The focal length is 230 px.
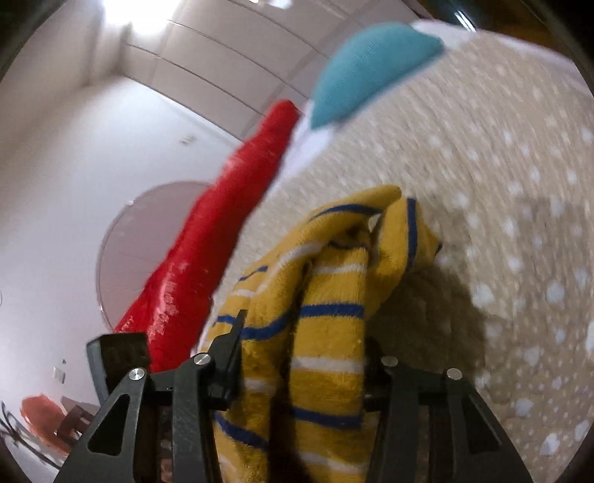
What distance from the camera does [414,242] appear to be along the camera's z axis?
0.354ft

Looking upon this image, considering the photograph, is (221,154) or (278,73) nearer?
(278,73)

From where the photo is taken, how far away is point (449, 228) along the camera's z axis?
162mm

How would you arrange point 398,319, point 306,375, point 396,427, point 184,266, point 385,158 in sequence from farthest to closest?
point 184,266
point 385,158
point 398,319
point 306,375
point 396,427

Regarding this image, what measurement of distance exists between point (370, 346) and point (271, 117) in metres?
1.117

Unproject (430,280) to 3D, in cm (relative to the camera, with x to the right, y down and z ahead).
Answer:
(10.7, 1.9, 15.6)

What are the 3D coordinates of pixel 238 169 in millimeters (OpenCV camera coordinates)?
(-199, -322, 785)

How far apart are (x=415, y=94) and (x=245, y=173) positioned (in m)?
0.624

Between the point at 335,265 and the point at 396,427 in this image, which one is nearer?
the point at 396,427

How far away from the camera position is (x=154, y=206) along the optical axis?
1.392 metres

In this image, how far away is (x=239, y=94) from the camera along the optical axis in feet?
5.142

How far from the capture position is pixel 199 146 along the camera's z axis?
5.813 ft

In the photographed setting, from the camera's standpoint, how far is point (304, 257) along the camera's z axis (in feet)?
0.319

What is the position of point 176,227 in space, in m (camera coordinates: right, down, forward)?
(-0.802, -0.199, 1.434)

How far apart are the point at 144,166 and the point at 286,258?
1.953 metres

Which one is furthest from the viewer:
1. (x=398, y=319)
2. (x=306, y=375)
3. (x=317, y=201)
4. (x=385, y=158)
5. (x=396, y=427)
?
(x=317, y=201)

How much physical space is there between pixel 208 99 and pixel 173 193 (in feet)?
3.136

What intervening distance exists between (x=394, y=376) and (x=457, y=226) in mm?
153

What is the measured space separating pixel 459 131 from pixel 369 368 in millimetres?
274

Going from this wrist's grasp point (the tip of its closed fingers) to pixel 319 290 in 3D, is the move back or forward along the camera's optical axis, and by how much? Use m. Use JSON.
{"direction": "back", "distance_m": 0.038}

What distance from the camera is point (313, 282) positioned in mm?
95

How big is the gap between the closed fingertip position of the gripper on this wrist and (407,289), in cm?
10.1

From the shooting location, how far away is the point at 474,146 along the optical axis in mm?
162

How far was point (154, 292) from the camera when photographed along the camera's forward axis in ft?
3.044

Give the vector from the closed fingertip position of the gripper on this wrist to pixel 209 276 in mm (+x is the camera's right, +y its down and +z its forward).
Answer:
(-243, 20, 506)

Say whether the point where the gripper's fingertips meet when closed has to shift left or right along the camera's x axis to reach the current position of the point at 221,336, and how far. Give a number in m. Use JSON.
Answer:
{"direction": "left", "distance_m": 0.032}
